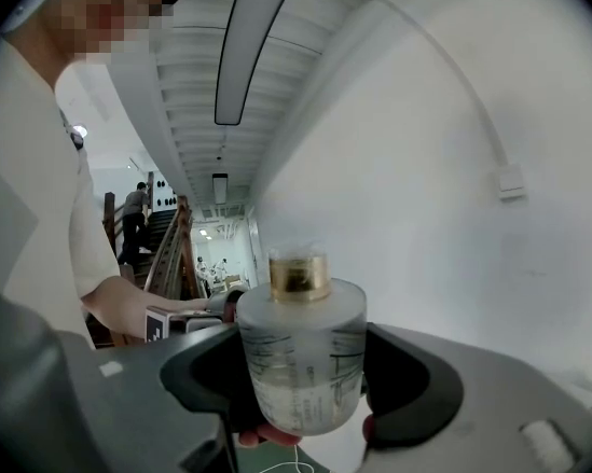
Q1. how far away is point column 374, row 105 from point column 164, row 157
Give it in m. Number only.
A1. 1.98

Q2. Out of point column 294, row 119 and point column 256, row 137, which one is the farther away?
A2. point column 256, row 137

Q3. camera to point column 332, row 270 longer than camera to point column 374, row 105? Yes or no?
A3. yes

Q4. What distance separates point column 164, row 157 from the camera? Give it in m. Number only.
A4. 1.42

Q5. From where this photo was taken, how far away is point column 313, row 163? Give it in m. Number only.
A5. 1.14

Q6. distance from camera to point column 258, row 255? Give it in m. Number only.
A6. 3.34

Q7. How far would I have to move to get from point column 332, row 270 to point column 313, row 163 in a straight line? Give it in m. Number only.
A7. 0.79

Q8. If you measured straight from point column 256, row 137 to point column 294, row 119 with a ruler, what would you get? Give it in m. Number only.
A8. 0.71

